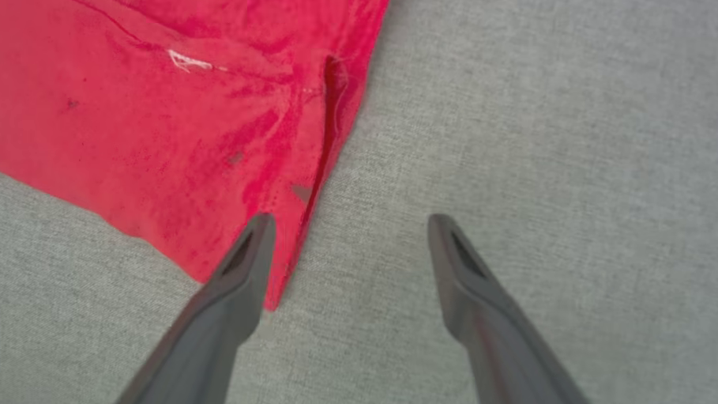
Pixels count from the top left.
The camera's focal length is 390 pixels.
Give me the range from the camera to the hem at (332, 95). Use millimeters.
159 millimeters
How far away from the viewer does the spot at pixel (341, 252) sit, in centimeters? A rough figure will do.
16 centimeters
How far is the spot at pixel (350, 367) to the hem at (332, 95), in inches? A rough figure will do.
5 inches
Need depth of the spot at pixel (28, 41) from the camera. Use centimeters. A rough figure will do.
16 centimeters
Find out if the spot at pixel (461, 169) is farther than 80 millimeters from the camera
yes
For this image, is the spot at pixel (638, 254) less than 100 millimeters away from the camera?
no
